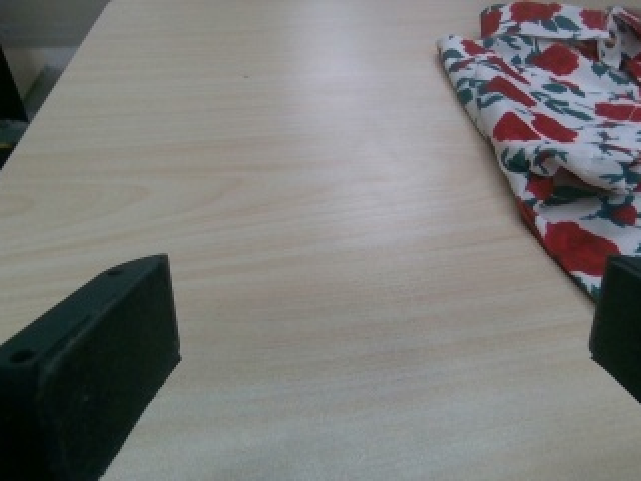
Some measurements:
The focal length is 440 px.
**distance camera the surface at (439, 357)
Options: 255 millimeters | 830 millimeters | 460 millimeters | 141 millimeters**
141 millimeters

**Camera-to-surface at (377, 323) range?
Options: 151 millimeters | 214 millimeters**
151 millimeters

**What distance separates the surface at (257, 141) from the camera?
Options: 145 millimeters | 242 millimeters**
242 millimeters

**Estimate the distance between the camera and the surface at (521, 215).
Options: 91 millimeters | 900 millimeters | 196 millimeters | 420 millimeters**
196 millimeters

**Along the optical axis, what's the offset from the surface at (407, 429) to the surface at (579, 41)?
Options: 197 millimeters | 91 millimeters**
197 millimeters

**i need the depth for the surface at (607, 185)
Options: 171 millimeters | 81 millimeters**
171 millimeters

